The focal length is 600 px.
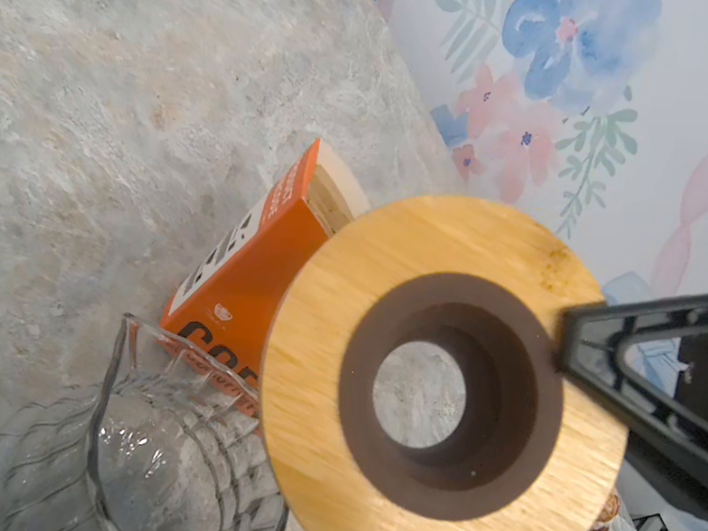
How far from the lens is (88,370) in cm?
27.5

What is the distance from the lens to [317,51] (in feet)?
1.953

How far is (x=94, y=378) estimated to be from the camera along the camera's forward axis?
0.276m

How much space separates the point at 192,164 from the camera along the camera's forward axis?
1.310ft

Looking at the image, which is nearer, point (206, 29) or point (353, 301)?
point (353, 301)

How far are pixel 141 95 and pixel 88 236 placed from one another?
122 millimetres

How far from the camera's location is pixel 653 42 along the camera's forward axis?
64.0 centimetres

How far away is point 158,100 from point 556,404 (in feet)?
1.101

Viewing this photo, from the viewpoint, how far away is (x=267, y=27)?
55.1 centimetres

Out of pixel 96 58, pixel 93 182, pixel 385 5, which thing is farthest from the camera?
pixel 385 5

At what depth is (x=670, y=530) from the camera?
0.644m

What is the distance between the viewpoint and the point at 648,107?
0.644 m

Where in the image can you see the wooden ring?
(314, 404)

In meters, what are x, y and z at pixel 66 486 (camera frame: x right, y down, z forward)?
(-0.092, 0.066, 0.172)

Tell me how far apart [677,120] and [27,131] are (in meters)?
0.569

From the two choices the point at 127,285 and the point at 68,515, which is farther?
the point at 127,285

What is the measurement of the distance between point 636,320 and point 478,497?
5.9cm

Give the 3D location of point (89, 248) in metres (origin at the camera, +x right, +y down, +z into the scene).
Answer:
(-0.144, -0.008, 0.310)
